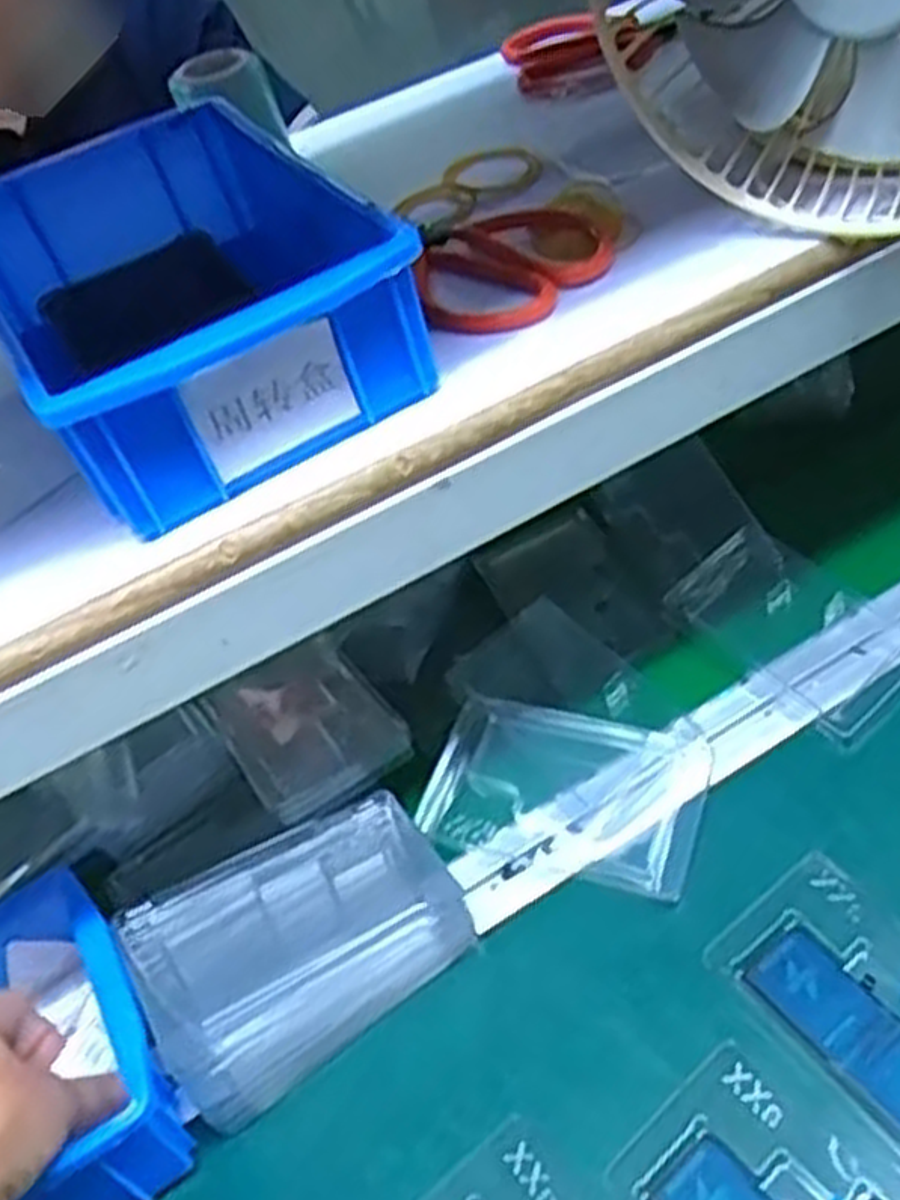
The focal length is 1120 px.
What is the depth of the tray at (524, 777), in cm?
54.0
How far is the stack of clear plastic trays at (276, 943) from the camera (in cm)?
48.9
